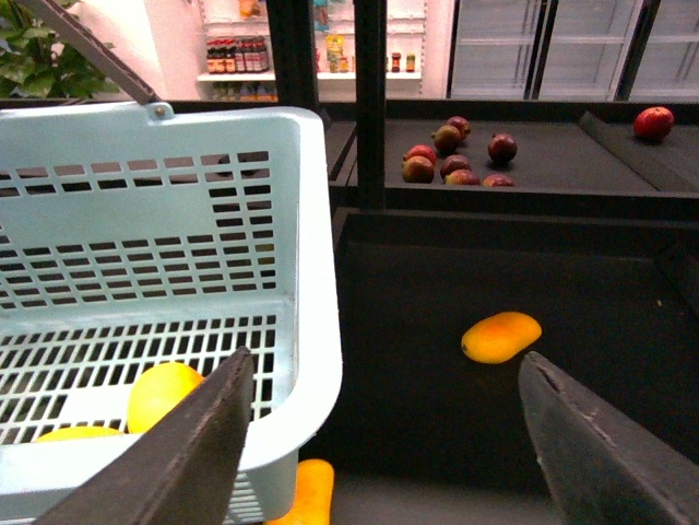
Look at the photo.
Query: which one closer to camera, pixel x=144, y=483 or pixel x=153, y=104?
Result: pixel x=144, y=483
Query: Find the distance between pixel x=605, y=446 and the camera. I need it in centimetres.
Result: 7.0
Query: What's the 3D distance pixel x=178, y=263 to pixel x=553, y=479 in centimetres?
Result: 37.6
